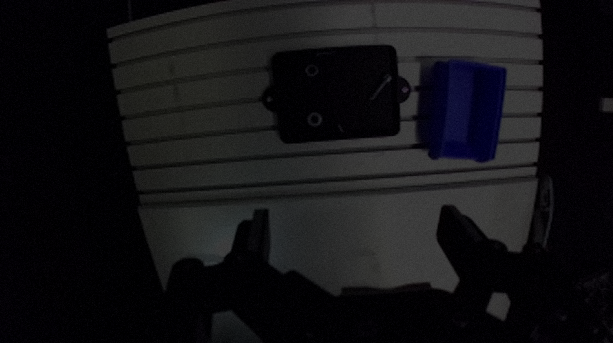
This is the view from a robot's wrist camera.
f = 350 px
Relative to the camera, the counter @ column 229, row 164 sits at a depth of 61.1 centimeters.
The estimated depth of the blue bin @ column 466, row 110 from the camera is 54.9 centimeters.
